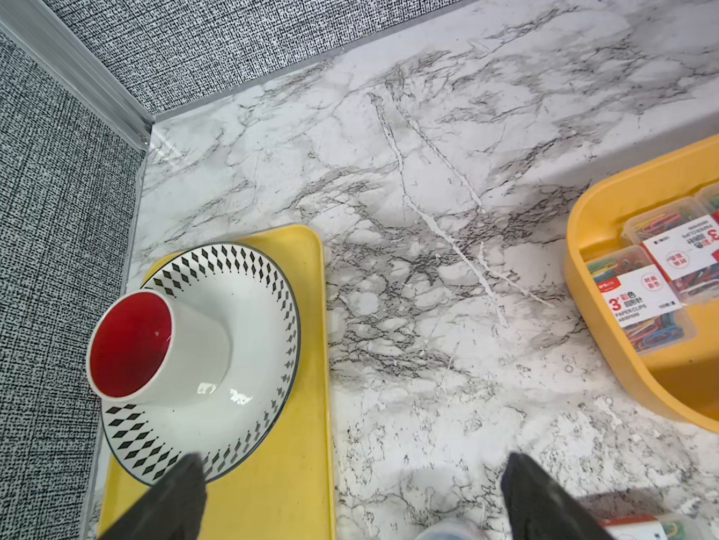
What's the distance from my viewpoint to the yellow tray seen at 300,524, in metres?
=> 0.277 m.
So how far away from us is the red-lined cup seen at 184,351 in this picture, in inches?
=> 10.8 in.
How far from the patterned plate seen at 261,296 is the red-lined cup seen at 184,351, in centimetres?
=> 8.7 cm.
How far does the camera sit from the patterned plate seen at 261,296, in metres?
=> 0.342 m.
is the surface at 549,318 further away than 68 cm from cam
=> No.
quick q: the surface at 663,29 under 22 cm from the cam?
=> No.
